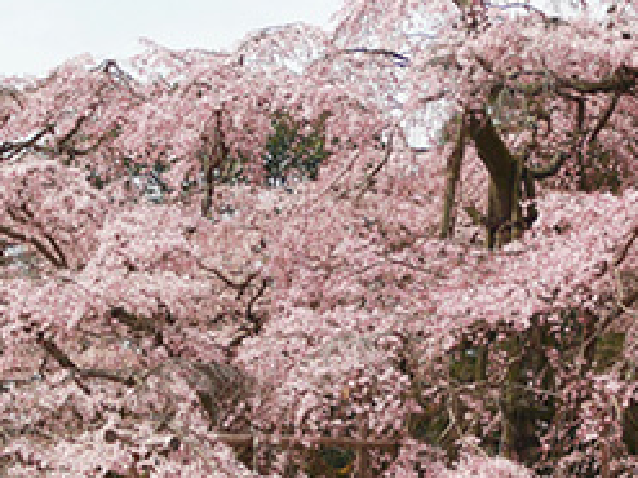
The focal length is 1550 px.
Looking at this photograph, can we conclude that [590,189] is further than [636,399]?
Yes

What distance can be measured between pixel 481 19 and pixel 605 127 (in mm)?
1657

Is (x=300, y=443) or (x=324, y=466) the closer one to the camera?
(x=300, y=443)

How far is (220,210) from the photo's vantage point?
1396 centimetres

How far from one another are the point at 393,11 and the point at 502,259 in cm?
274

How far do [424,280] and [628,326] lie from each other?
68.6 inches

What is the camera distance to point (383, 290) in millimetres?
12077

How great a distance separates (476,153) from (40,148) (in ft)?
12.4

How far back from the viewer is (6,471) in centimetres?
1093

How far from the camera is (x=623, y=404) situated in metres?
10.6

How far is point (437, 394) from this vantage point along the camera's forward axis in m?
11.4

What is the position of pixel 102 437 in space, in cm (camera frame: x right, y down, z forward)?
(-148, 137, 1084)

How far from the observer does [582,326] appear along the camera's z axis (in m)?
11.3

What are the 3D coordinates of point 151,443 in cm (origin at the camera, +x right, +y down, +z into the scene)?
(-112, 137, 1055)

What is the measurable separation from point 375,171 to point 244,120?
1.19 metres

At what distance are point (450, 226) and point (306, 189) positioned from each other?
1337mm

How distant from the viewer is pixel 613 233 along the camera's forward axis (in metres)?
10.8

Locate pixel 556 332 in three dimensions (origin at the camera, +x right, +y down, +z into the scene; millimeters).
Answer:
(1754, 687, 11350)

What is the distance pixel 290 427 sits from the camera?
1142 cm

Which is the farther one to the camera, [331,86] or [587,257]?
[331,86]

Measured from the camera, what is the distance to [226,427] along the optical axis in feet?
37.6
